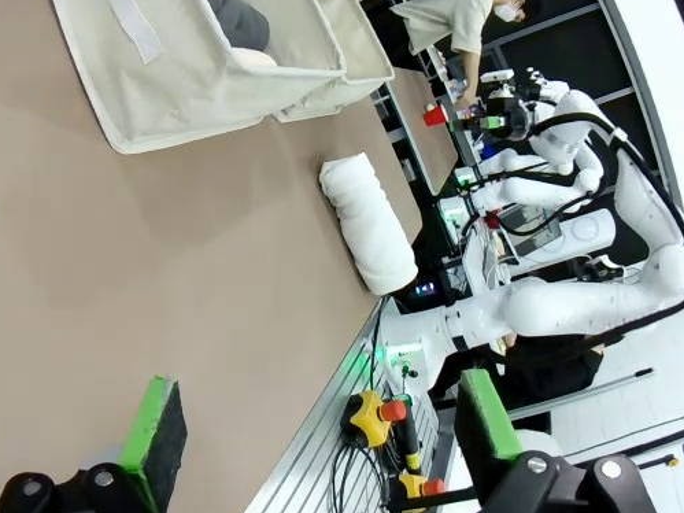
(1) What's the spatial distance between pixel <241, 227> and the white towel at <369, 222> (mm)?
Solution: approx. 248 millimetres
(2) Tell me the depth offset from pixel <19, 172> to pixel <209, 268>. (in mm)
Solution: approx. 157 millimetres
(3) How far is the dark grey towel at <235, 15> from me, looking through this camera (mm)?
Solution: approx. 494 millimetres
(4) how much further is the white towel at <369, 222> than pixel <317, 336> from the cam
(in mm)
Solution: approx. 135 millimetres
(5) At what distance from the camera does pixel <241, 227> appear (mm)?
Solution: approx. 514 millimetres
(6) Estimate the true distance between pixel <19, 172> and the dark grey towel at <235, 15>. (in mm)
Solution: approx. 311 millimetres
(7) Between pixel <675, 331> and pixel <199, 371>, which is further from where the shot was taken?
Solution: pixel <675, 331>
